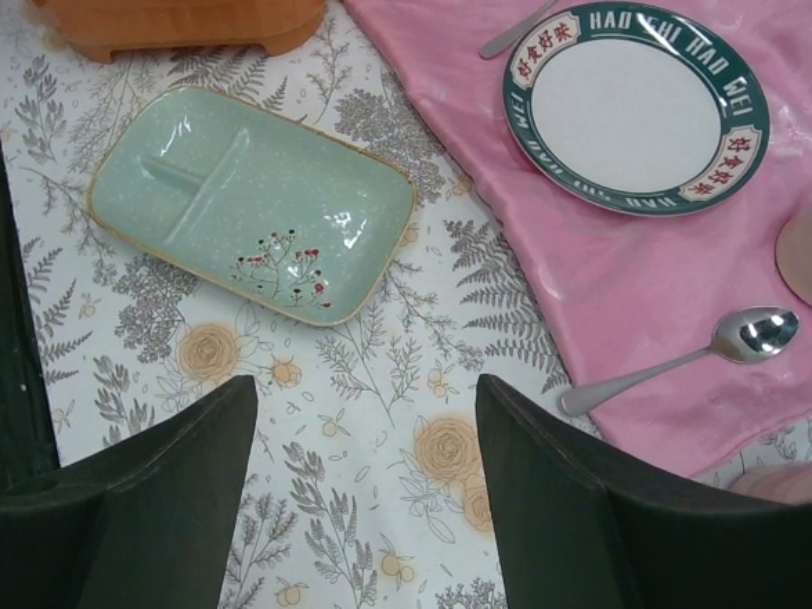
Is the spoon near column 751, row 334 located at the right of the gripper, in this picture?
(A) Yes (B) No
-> (A)
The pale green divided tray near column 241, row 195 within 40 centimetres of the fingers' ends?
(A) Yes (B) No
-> (A)
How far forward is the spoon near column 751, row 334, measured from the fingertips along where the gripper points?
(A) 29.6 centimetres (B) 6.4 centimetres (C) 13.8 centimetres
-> (C)
